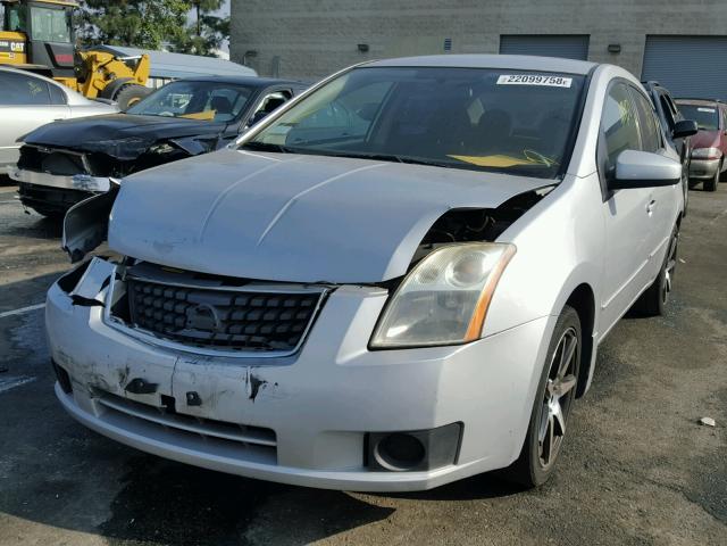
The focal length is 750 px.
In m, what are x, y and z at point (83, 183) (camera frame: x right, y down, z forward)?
(-2.18, -0.69, 5.82)

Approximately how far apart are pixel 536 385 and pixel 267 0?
36.4m

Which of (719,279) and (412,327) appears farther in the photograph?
(719,279)

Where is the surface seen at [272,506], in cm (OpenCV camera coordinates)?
(-33, 84, 271)

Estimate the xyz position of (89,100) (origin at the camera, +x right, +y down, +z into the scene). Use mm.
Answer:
(-3803, -2386, 10375)

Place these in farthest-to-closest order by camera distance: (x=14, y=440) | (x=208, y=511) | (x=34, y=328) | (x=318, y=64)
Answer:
(x=318, y=64) > (x=34, y=328) > (x=14, y=440) > (x=208, y=511)

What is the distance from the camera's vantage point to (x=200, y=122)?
7.33 metres

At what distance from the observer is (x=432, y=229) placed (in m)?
2.75

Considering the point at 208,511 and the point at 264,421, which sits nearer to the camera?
the point at 264,421

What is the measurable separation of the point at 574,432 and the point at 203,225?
1966 millimetres

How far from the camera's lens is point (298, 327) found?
2330mm

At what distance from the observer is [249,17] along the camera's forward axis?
36656mm

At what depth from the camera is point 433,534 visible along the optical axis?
2574mm

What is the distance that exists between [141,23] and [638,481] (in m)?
46.4

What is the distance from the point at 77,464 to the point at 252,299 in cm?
119

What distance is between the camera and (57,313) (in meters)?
2.71

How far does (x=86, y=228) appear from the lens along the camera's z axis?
124 inches

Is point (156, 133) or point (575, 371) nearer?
point (575, 371)

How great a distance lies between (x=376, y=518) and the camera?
2658mm

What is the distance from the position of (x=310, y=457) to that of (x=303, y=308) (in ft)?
1.49

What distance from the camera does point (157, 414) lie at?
8.11 ft

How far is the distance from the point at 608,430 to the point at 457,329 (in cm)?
156

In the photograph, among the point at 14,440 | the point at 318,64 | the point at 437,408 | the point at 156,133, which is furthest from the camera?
the point at 318,64
